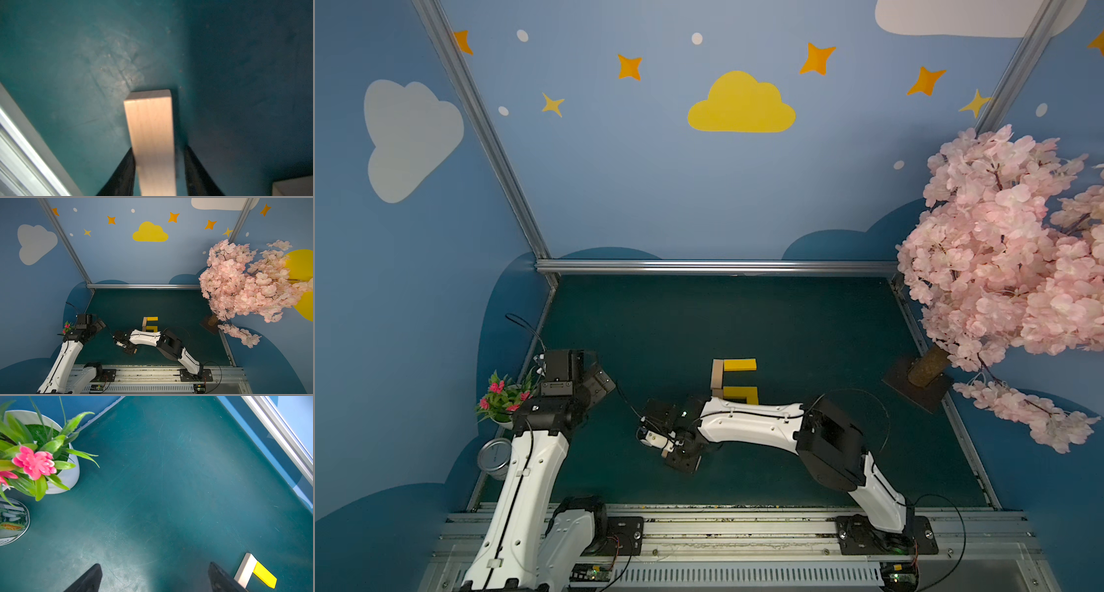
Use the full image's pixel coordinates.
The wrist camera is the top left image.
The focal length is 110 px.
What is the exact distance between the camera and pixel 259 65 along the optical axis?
2.83 inches

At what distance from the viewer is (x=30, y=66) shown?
7.6 cm

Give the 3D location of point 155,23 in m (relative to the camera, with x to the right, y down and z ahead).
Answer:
(-0.001, -0.040, 0.066)

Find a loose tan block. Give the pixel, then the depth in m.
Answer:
(150, 122), 0.067 m

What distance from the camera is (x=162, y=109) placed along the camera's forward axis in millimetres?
65

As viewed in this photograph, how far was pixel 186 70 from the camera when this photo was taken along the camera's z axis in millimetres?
74

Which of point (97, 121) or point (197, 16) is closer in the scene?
point (197, 16)

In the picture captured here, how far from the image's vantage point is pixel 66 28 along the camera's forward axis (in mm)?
68

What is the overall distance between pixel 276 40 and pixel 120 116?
114 mm

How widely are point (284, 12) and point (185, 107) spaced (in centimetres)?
7.7

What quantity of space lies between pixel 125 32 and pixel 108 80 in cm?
3.2

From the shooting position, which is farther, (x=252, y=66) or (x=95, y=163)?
(x=95, y=163)

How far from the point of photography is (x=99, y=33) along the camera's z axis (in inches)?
2.70

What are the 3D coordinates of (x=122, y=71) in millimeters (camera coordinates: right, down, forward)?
(-23, -15, 75)

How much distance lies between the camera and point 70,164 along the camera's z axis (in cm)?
10.3

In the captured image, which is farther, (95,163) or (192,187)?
(95,163)

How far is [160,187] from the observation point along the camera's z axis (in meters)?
0.083

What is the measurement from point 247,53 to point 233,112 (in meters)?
0.039
